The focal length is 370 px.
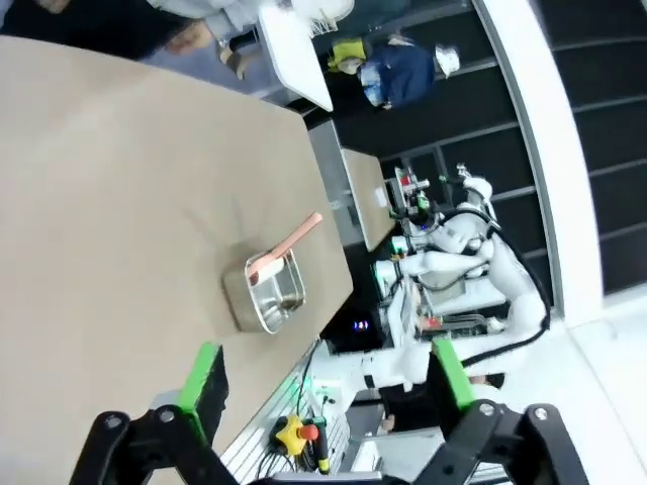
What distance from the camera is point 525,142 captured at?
11.038 ft

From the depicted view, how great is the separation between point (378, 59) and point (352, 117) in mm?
1393

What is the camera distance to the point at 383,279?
2.084 metres

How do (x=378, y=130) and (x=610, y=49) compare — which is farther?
(x=378, y=130)

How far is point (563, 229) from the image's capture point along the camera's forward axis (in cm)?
317.5

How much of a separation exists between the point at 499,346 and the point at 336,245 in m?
0.565

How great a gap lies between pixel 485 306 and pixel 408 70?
3.137 meters

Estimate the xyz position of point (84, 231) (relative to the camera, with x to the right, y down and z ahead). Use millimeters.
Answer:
(-264, -18, 350)

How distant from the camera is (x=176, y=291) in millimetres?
471

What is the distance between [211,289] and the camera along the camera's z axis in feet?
1.773

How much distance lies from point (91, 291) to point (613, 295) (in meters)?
4.406

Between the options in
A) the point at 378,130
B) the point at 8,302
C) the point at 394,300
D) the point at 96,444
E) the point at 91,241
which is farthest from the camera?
the point at 378,130

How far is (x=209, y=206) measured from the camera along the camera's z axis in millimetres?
584

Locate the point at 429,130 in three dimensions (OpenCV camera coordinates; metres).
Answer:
(1.186, -1.302, 3.835)

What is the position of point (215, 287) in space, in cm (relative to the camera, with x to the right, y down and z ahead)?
(-16.5, 6.1, 55.1)

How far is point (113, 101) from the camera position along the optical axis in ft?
1.367

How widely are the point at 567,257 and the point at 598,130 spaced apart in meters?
1.340

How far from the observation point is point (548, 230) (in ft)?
11.177

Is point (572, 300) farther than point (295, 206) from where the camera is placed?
Yes

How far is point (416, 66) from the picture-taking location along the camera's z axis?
2663 mm

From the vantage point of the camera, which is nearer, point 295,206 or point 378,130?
point 295,206

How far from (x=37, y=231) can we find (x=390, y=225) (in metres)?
2.521

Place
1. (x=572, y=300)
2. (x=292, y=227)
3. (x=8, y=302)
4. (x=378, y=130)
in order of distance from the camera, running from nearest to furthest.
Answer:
(x=8, y=302), (x=292, y=227), (x=572, y=300), (x=378, y=130)
